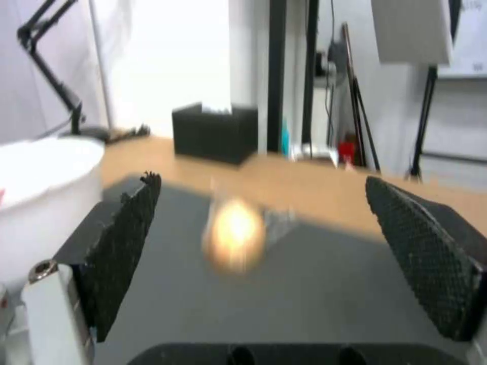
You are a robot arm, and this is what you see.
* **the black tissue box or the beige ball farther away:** black tissue box
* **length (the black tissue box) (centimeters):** 22.3
